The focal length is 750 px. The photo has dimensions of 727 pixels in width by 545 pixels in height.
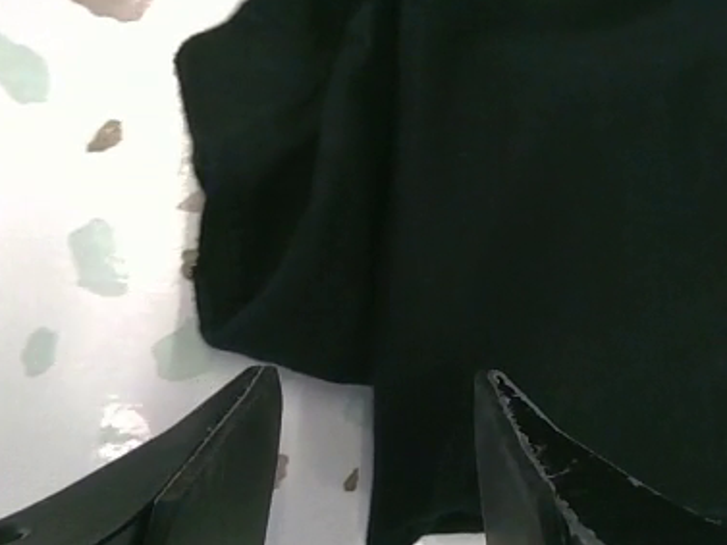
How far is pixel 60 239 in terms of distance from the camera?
18.9 centimetres

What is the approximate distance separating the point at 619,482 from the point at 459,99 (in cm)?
9.5

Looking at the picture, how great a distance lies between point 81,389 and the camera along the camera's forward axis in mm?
189

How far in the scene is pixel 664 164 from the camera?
0.174 metres

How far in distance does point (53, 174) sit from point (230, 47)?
0.177 ft

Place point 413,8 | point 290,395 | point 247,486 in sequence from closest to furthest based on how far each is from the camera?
point 247,486 < point 413,8 < point 290,395

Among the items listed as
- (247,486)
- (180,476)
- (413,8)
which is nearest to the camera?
(180,476)

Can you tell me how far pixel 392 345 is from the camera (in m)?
0.165

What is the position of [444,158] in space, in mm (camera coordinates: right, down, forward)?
(17, -24, 159)

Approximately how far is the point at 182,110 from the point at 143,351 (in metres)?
0.061

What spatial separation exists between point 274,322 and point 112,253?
53 millimetres

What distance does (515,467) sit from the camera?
0.312 feet

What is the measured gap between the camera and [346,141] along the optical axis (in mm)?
156

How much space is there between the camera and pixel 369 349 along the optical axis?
0.171 m

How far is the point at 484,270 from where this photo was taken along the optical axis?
16.6cm

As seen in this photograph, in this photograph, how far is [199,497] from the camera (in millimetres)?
93

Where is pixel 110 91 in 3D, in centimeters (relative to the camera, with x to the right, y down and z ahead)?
(-6.3, -4.5, 19.2)

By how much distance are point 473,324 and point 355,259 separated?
0.031m

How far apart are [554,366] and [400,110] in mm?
71

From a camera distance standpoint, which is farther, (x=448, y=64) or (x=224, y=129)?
(x=224, y=129)

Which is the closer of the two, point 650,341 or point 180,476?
point 180,476

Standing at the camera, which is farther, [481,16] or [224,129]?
[224,129]

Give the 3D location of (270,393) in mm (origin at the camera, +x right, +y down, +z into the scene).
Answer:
(-17, 22, 140)
